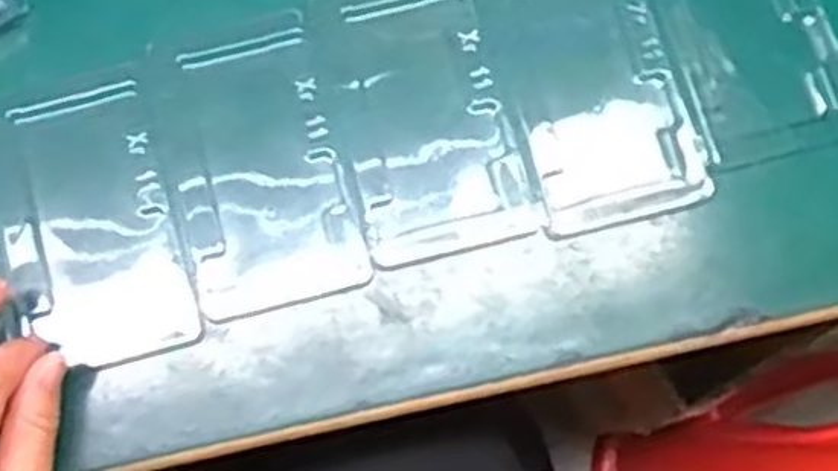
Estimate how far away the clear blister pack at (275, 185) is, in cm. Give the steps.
Opposite edges: (217, 30), (292, 305)
Actual size ≈ 12.5 cm
Size in the image = √((292 − 217)² + (305 − 30)²) = 285 px
Focal length ≈ 1060 px
Depth = focal length × actual size ÷ size in the image = 1060 × 12.5 ÷ 285 = 46.5 cm
